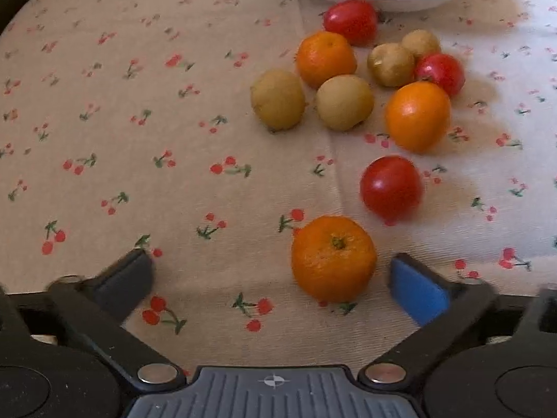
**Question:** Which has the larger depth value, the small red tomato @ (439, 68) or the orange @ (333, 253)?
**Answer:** small red tomato

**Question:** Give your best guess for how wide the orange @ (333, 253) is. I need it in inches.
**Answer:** 1.3

